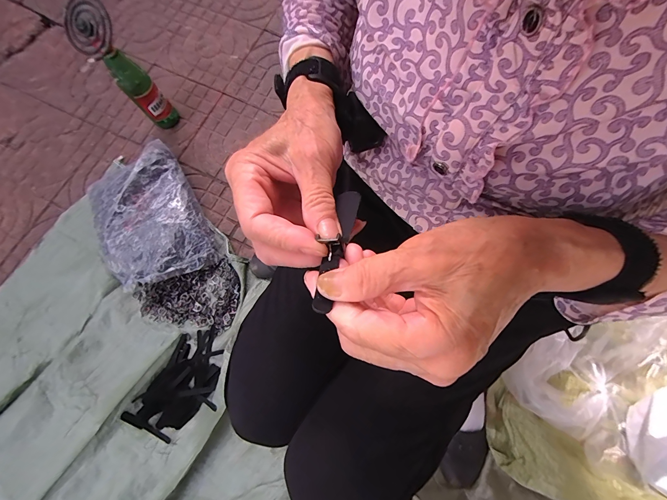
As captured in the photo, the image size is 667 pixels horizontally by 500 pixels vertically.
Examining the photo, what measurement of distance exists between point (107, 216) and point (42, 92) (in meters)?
0.527

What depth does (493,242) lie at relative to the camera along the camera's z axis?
5.64 inches

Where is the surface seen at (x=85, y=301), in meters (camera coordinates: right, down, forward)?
(-0.588, 0.122, 0.717)

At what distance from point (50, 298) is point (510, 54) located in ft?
3.180

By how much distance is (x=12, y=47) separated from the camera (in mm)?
922

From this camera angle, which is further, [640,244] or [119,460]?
[119,460]

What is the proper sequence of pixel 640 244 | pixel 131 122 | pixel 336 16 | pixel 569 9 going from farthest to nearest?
pixel 131 122
pixel 336 16
pixel 640 244
pixel 569 9

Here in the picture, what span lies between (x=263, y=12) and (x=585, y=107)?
1.079 metres

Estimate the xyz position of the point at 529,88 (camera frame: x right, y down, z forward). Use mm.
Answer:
(111, -92, 171)

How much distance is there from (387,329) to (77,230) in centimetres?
90.0

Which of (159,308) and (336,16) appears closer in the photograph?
(336,16)

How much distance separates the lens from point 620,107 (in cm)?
14.4

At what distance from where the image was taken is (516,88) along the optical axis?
0.175 m

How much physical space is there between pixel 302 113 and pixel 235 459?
650 millimetres

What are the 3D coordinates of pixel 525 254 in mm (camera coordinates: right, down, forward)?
(90, 2, 142)

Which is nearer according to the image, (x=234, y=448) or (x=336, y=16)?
(x=336, y=16)

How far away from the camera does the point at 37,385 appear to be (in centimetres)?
64.2

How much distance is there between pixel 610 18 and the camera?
13.6cm

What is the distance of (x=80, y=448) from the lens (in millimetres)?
618

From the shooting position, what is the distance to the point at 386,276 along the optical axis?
151 millimetres

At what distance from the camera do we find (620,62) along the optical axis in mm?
144

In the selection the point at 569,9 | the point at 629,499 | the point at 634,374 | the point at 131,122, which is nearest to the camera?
the point at 569,9

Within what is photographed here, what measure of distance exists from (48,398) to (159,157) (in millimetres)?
586
